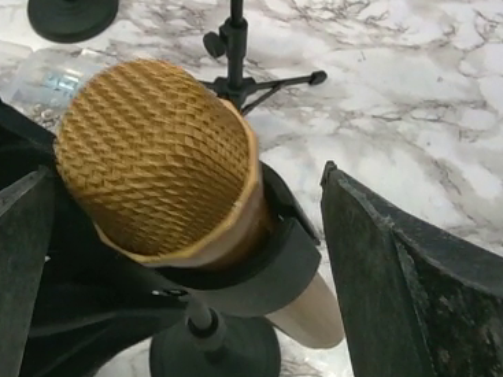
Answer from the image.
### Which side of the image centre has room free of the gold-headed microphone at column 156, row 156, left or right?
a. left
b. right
b

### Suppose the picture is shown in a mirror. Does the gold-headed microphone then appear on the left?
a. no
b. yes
a

